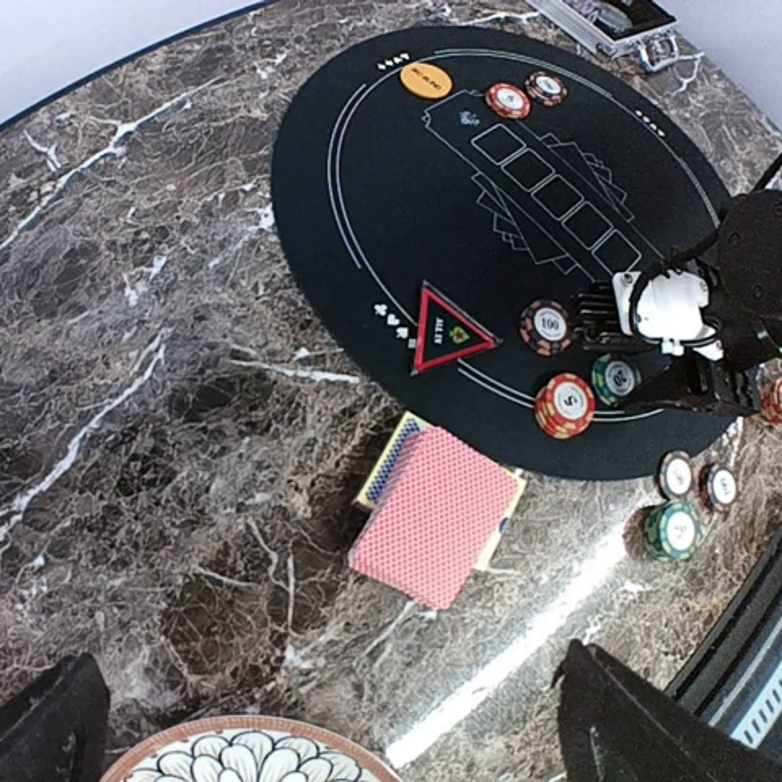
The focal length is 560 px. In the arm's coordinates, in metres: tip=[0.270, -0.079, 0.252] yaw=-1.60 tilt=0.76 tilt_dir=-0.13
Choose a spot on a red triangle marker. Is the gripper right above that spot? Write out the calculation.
Red triangle marker: pixel (452, 334)
Going straight down, the gripper lands at: (291, 617)
Offset right in the picture ≈ 0.110 m
Offset up in the picture ≈ 0.185 m
Picture right, in the arm's axes = (cos(yaw), sin(yaw)) = (cos(-1.60), sin(-1.60)) = (-0.029, -1.000)
Picture up, in the arm's axes = (-sin(yaw), cos(yaw)) = (1.000, -0.029)
Move = offset right * picture right + offset up * picture up = 0.110 * (-0.029, -1.000) + 0.185 * (1.000, -0.029) = (0.182, -0.115) m
Target = tip + move = (0.270, -0.079) + (0.182, -0.115) = (0.452, -0.194) m
Distance to move = sqrt(0.182^2 + (-0.115)^2) = 0.215 m
Lined up (within 0.02 m)? 0.215 >= 0.02, so no
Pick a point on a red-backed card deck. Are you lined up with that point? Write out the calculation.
Red-backed card deck: pixel (448, 496)
Going straight down, the gripper lands at: (291, 617)
Offset right in the picture ≈ 0.088 m
Offset up in the picture ≈ 0.069 m
Picture right, in the arm's axes = (cos(yaw), sin(yaw)) = (cos(-1.60), sin(-1.60)) = (-0.029, -1.000)
Picture up, in the arm's axes = (-sin(yaw), cos(yaw)) = (1.000, -0.029)
Move = offset right * picture right + offset up * picture up = 0.088 * (-0.029, -1.000) + 0.069 * (1.000, -0.029) = (0.066, -0.090) m
Target = tip + move = (0.270, -0.079) + (0.066, -0.090) = (0.336, -0.169) m
Distance to move = sqrt(0.066^2 + (-0.090)^2) = 0.112 m
Lined up (within 0.02 m)? 0.112 >= 0.02, so no
